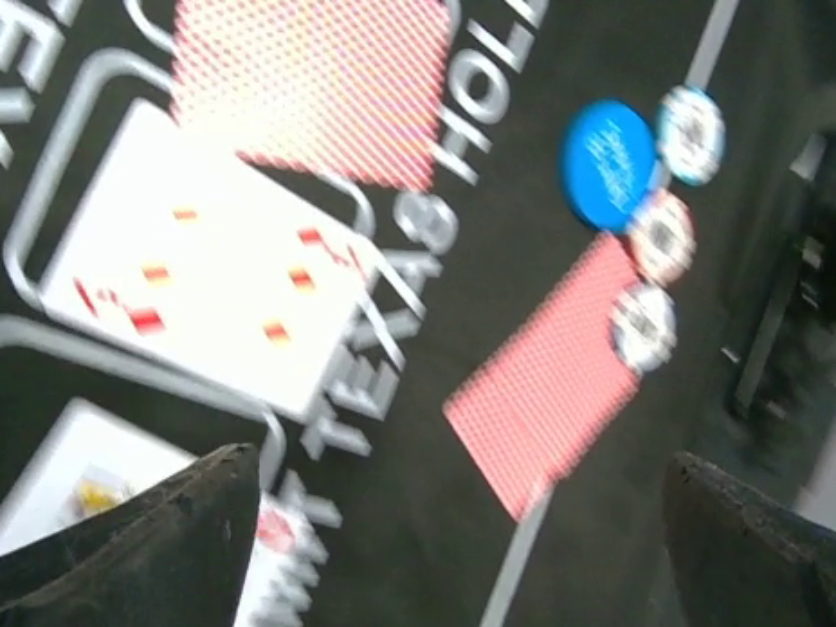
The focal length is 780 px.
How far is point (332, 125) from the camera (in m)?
0.248
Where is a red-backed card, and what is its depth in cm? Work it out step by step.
Pixel: (310, 40)
Edge pixels: (177, 33), (442, 80)
Span in the image = √((442 − 177)² + (80 − 33)²) = 269 px
Real span ≈ 8.8 cm
Depth = focal length × real span / span in the image = 780 × 8.8 / 269 = 25.5 cm
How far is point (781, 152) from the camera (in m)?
0.387
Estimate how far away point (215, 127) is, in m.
0.227
